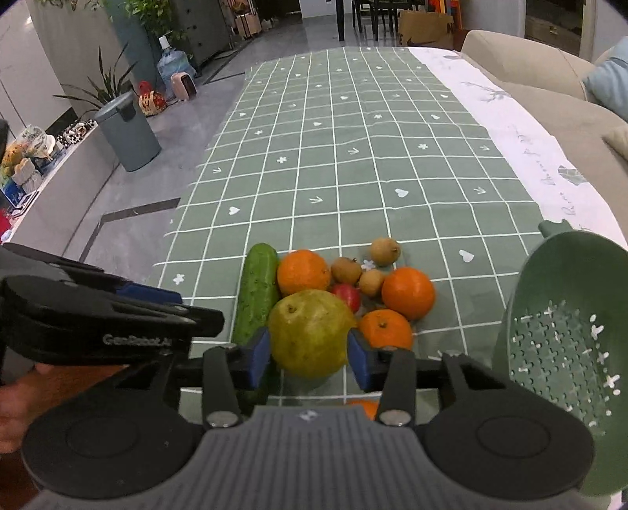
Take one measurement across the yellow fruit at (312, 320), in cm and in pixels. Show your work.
Actual size ~ 5.7 cm
Edge pixels: (297, 375), (321, 290)
Size in pixels = sqrt((321 - 297)**2 + (375 - 290)**2) = 88 px
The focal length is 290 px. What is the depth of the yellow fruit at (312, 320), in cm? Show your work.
Distance from the camera = focal length * actual size / size in pixels = 290 * 5.7 / 88 = 18.8 cm
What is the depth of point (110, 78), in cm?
125.6
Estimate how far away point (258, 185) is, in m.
0.365
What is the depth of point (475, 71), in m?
0.542
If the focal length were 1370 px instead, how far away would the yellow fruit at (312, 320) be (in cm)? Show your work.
Distance from the camera = focal length * actual size / size in pixels = 1370 * 5.7 / 88 = 88.7 cm
